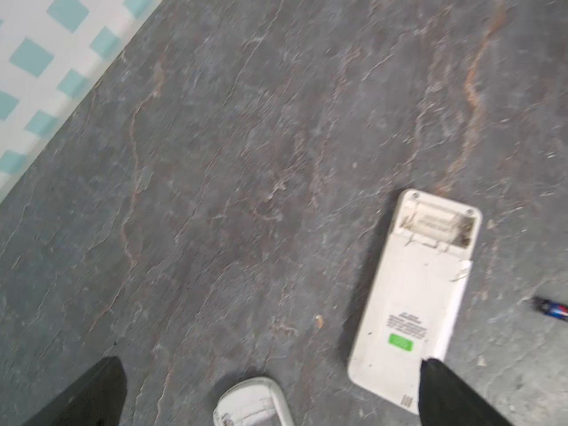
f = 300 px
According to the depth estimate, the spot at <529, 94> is 23 centimetres from the camera.
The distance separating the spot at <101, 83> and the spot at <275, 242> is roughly 26 centimetres.
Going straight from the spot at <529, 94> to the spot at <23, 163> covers 53 centimetres.
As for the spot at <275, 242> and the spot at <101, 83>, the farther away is the spot at <101, 83>.
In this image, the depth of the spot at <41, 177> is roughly 32 centimetres.
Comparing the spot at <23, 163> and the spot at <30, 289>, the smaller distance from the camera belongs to the spot at <30, 289>.
